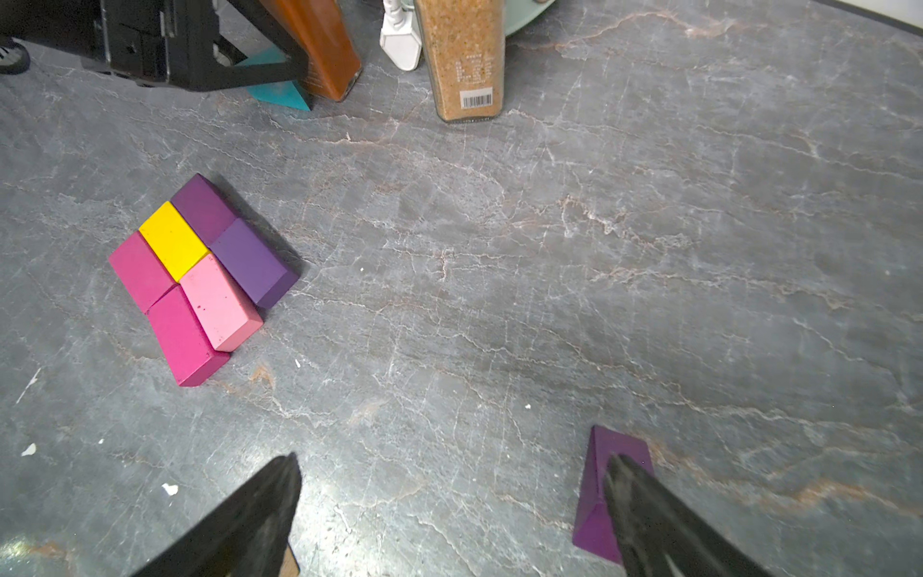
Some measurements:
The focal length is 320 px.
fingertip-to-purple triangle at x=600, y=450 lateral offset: right: 7.7 cm
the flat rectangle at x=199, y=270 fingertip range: 23.1 cm
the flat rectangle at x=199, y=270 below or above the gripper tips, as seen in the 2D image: above
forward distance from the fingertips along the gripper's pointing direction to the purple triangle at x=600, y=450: 5.4 cm
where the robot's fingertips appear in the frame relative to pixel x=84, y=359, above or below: below
